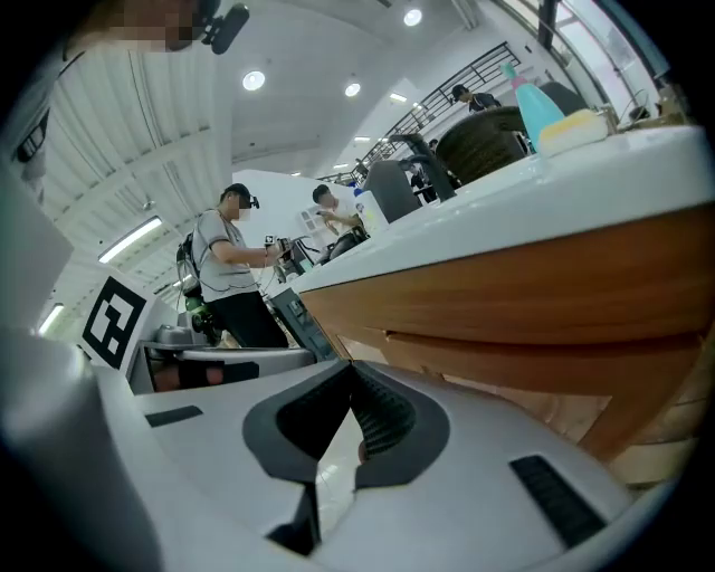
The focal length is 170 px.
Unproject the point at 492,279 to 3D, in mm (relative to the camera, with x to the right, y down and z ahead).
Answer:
(78, 0, 81)

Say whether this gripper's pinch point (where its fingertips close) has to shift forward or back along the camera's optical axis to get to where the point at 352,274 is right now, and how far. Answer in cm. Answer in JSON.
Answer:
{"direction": "forward", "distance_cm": 7.9}

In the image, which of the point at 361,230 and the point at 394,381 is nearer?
the point at 394,381

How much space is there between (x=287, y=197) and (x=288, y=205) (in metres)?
0.23

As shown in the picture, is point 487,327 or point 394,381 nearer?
point 394,381

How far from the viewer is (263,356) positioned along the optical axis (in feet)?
0.34

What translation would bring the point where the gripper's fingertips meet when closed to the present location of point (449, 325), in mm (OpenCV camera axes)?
(82, -16, 16)

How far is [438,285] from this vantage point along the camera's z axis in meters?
0.11

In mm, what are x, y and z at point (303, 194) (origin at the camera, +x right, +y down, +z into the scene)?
(-1324, -2140, 3911)

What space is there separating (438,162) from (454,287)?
1.223 feet

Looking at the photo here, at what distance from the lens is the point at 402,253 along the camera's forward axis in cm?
12.0

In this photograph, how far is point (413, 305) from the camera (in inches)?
5.54

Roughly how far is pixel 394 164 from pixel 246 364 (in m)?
1.10

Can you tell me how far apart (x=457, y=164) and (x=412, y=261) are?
27.35 inches

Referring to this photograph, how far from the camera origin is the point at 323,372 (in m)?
0.09

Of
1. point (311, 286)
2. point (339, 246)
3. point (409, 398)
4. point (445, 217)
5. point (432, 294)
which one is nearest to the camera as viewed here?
point (409, 398)

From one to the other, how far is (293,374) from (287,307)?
3.388 ft

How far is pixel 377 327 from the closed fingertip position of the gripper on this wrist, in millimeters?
111

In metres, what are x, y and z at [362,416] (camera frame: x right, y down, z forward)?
(0.004, 0.084, 0.087)

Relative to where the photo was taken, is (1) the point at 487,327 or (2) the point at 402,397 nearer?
(2) the point at 402,397

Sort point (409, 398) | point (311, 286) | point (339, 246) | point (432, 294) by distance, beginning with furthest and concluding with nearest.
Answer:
1. point (339, 246)
2. point (311, 286)
3. point (432, 294)
4. point (409, 398)

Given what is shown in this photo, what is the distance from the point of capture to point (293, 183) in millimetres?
3802

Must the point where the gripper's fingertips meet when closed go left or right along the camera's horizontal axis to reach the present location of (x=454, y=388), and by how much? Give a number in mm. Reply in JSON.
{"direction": "right", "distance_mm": 53}

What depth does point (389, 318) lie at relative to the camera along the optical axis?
0.589 ft

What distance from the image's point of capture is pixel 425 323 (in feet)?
0.47

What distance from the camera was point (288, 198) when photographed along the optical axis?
364.9 cm

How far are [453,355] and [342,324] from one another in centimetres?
20.4
